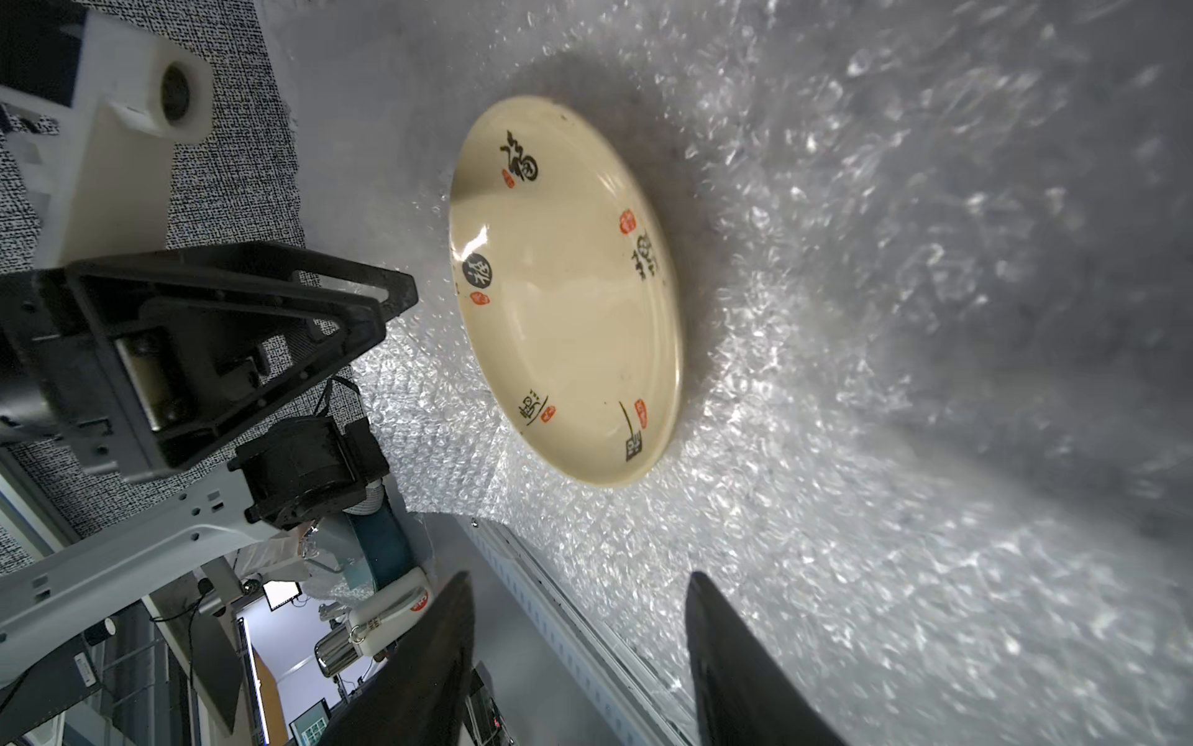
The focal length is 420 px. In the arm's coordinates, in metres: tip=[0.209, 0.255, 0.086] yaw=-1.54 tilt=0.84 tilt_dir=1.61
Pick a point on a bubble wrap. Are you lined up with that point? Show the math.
Bubble wrap: at (839, 452)
Going straight down, the gripper lands at: (755, 449)
Gap right in the image ≈ 0.023 m
Gap up in the image ≈ 0.012 m
Image right, in the arm's axes = (cos(yaw), sin(yaw)) = (cos(-1.54), sin(-1.54)) = (0.031, -1.000)
Image up, in the arm's axes = (-sin(yaw), cos(yaw)) = (1.000, 0.031)
Move = gap right × image right + gap up × image up = 0.023 × (0.031, -1.000) + 0.012 × (1.000, 0.031) = (0.013, -0.023) m
New position = tip + move = (0.209, 0.255) + (0.013, -0.023) = (0.222, 0.232) m
Distance to move = √(0.013² + (-0.023)²) = 0.026 m
Lined up (within 0.02 m)? 0.026 ≥ 0.02, so no
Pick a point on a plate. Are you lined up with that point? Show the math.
Plate: at (568, 291)
Going straight down, the gripper lands at: (755, 449)
Gap right in the image ≈ -0.089 m
Gap up in the image ≈ 0.031 m
Image right, in the arm's axes = (cos(yaw), sin(yaw)) = (cos(-1.54), sin(-1.54)) = (0.031, -1.000)
Image up, in the arm's axes = (-sin(yaw), cos(yaw)) = (1.000, 0.031)
Move = gap right × image right + gap up × image up = -0.089 × (0.031, -1.000) + 0.031 × (1.000, 0.031) = (0.028, 0.090) m
New position = tip + move = (0.209, 0.255) + (0.028, 0.090) = (0.237, 0.345) m
Distance to move = √(0.028² + 0.090²) = 0.094 m
Lined up (within 0.02 m)? 0.094 ≥ 0.02, so no
